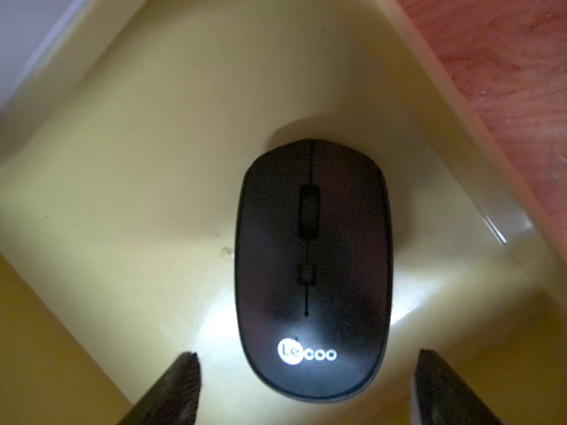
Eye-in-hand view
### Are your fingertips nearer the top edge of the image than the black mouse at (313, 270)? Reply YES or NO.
NO

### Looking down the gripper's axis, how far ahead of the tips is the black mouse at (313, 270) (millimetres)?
~21 mm

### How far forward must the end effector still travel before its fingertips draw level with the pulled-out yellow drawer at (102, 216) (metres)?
~0.066 m

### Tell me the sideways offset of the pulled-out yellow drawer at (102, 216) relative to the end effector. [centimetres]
Left: 10.1 cm

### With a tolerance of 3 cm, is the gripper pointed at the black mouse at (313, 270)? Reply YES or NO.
YES

